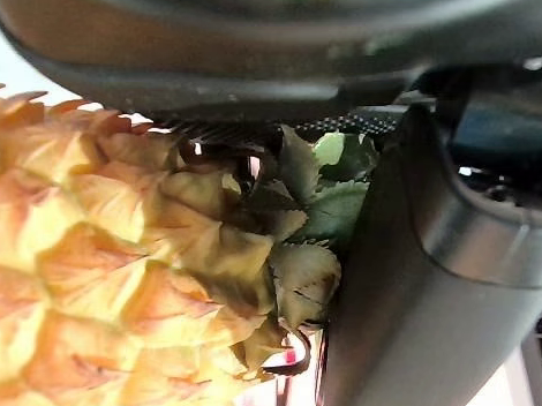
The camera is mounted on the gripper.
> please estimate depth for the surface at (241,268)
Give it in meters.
Roughly 0.076 m.
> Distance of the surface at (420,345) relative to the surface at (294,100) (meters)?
Roughly 0.050 m.
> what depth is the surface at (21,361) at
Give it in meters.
Maybe 0.073 m.
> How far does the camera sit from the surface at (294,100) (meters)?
About 0.063 m from the camera.
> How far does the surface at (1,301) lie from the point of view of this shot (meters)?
Approximately 0.071 m.
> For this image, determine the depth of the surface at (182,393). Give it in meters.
About 0.076 m from the camera.
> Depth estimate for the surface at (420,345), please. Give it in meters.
0.061 m, roughly.
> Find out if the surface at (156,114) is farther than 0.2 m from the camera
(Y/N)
N.
